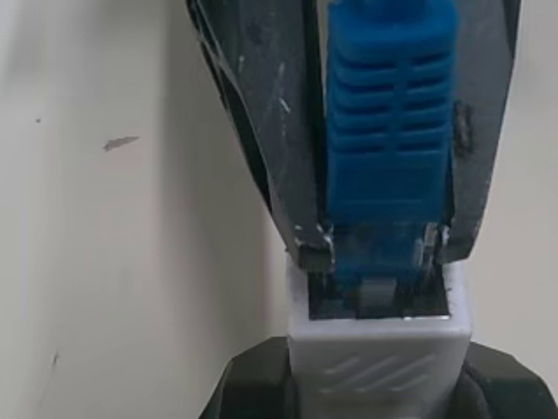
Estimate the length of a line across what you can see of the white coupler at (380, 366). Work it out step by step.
Actual span ≈ 2.0 cm
Edge pixels: (292, 368), (460, 366)
Span in pixels = √((460 - 292)² + (368 - 366)²) = 168 px
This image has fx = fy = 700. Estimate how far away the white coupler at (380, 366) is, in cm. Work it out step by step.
Distance from the camera = focal length · actual span / span in pixels = 700 · 2.0 / 168 = 8.3 cm
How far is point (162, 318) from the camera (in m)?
0.112
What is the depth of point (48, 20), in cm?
14.8
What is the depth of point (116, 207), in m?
0.124
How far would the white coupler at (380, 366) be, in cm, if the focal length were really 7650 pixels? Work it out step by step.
Distance from the camera = focal length · actual span / span in pixels = 7650 · 2.0 / 168 = 91.1 cm
